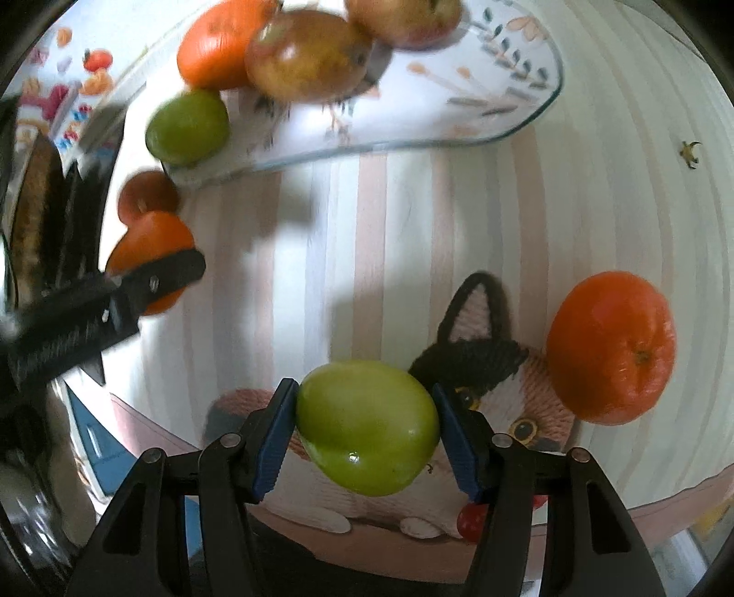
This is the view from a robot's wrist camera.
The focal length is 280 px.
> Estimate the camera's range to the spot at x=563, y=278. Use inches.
4.4 in
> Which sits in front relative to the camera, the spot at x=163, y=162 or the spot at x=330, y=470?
The spot at x=330, y=470
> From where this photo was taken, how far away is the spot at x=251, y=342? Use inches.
6.6 in
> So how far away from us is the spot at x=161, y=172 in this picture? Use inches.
6.2 in
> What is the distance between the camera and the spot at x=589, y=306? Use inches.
3.1 in
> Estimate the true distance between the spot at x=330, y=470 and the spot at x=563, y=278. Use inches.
5.3 in
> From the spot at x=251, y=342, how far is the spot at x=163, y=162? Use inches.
5.7 in
